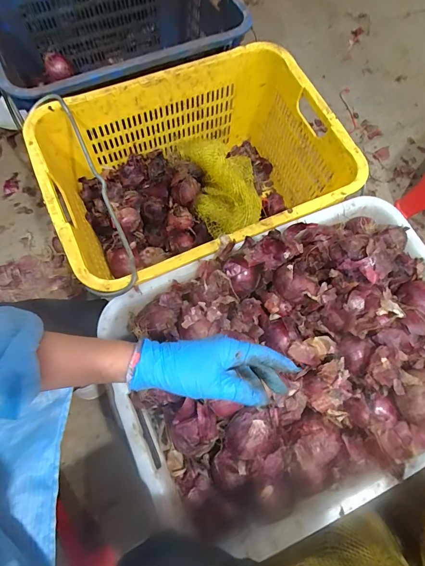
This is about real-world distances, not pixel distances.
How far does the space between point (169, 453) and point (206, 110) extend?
76.8cm

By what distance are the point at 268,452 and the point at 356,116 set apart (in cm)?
107.0

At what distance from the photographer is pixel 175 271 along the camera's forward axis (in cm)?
58.2

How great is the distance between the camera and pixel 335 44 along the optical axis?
4.029 ft

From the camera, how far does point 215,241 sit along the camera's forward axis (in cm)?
59.6

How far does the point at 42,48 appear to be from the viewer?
940 mm

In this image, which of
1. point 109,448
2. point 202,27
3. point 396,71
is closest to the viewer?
point 109,448

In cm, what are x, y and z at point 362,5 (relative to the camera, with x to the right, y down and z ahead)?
(58.7, -108.8, 131.0)

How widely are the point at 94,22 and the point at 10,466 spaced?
1.053 metres

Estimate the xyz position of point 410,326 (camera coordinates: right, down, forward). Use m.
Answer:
(0.286, 0.063, 0.484)

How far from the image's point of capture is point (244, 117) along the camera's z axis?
918mm

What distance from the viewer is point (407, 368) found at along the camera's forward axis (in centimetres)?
50.6

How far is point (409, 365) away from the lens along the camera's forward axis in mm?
510

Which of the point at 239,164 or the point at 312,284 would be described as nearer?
the point at 312,284

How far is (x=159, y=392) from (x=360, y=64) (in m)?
1.301

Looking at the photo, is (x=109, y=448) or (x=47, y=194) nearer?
(x=47, y=194)

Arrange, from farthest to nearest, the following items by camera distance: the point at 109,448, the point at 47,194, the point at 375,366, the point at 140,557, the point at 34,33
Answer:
1. the point at 34,33
2. the point at 109,448
3. the point at 47,194
4. the point at 375,366
5. the point at 140,557

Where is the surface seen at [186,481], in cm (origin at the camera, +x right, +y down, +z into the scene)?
(-4.3, 32.5, 54.7)

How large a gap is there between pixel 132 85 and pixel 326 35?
38.36 inches

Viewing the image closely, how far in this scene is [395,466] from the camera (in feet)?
1.620

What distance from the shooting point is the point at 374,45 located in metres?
1.213

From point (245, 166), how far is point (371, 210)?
13.78 inches

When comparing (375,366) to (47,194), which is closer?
(375,366)
